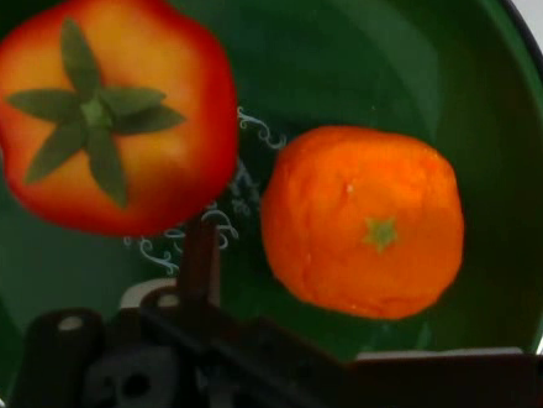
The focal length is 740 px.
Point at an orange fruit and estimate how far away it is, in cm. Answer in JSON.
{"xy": [364, 223], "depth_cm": 20.3}
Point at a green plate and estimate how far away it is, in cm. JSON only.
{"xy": [351, 11], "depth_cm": 24.9}
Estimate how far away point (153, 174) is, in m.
0.196
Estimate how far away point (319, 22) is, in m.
0.252
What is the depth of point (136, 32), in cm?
19.8
